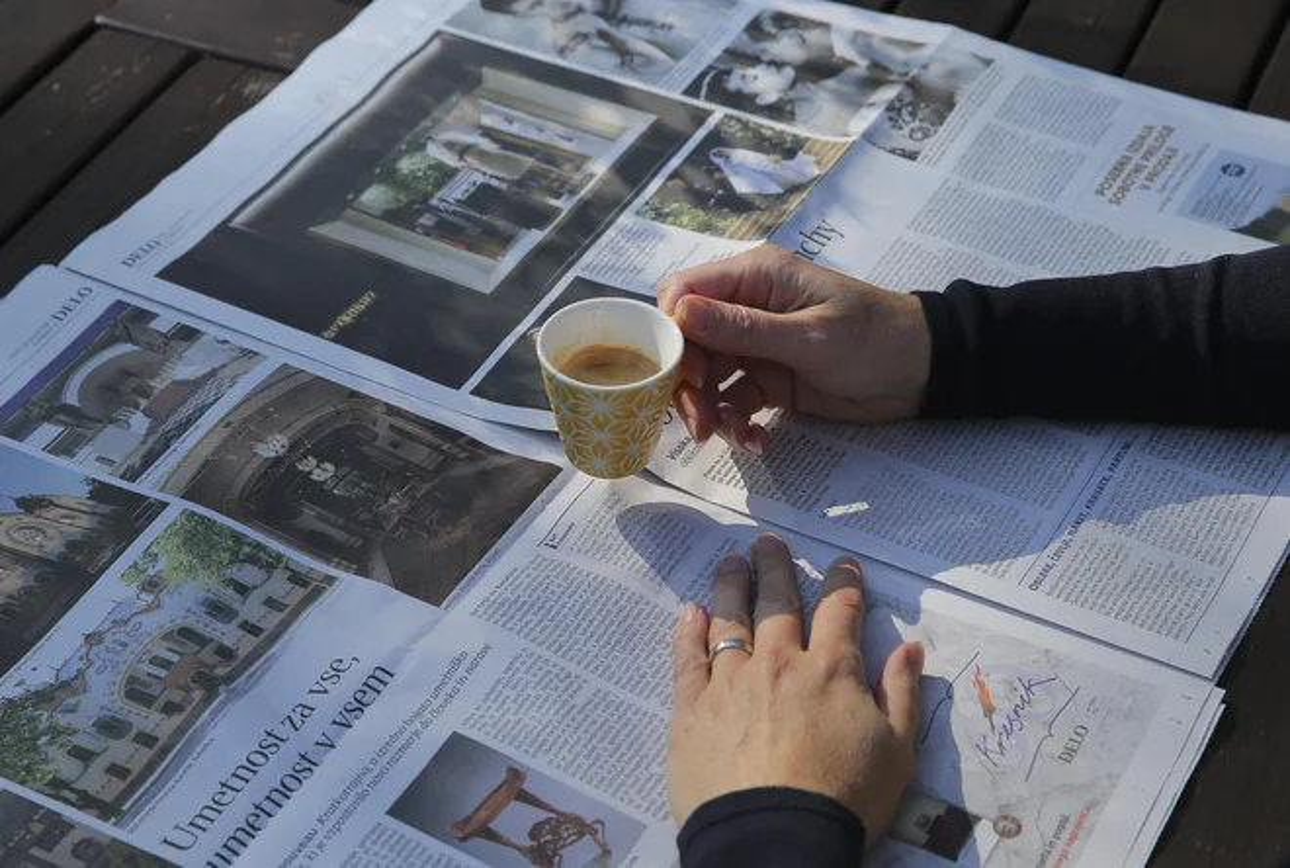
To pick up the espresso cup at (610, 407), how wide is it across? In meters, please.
approximately 0.053 m
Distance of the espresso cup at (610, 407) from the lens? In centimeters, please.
approximately 86.7 cm
